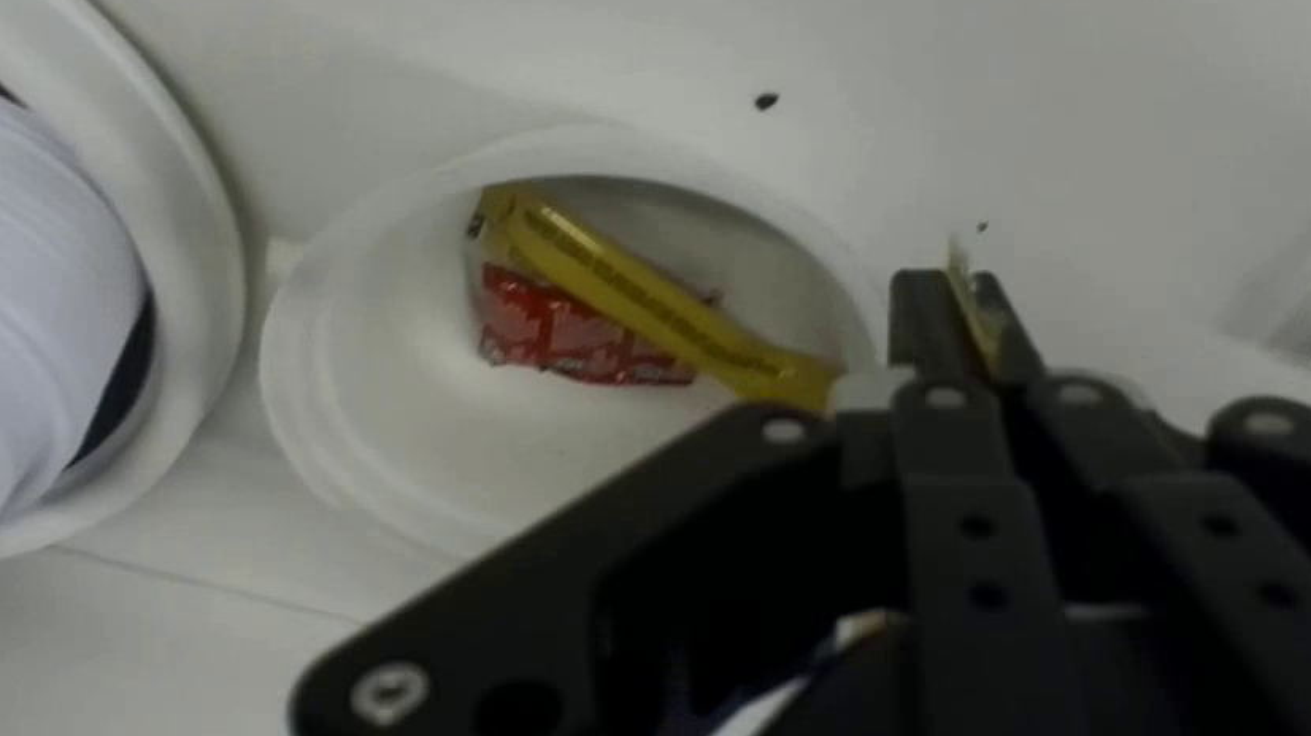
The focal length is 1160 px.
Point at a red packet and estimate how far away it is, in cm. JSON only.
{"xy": [561, 330], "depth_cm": 32.5}
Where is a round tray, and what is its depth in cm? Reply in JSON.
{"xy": [178, 211], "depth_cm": 27.7}
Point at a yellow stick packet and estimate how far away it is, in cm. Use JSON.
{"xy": [640, 297], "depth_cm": 30.2}
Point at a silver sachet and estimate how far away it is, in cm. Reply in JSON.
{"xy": [976, 306], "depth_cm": 15.3}
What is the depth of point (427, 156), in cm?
30.3
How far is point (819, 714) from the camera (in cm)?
8.6
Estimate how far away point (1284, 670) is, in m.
0.079
